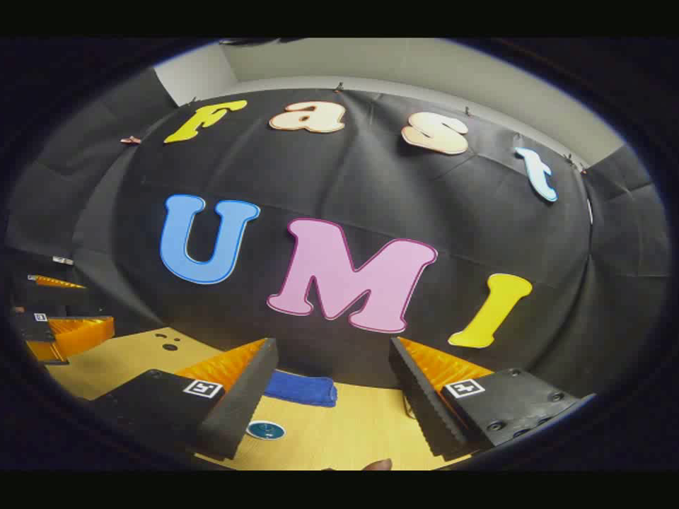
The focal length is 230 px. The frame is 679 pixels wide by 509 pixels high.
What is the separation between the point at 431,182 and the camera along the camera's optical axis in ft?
1.943

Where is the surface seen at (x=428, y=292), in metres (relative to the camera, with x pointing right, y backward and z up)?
(0.238, -0.564, -0.114)

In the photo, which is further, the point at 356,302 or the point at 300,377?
the point at 300,377

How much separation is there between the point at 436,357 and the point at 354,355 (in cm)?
55.1

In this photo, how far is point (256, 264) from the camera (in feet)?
1.913

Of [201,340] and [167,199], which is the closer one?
[167,199]

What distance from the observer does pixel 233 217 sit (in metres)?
0.589

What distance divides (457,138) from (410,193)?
33.9cm

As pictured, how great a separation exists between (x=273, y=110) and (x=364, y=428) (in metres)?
1.216

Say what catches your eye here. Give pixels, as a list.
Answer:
- round teal coaster (266,430)

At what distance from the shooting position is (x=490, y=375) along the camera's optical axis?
0.229ft

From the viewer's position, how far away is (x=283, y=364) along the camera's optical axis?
2.031ft

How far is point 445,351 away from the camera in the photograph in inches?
21.79

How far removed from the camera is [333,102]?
2.179 feet

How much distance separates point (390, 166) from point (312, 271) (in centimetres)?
40.9

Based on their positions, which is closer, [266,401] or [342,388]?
[266,401]

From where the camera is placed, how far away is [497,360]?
0.521 m

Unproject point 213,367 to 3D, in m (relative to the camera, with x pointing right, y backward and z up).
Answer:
(-0.065, -0.089, -0.066)
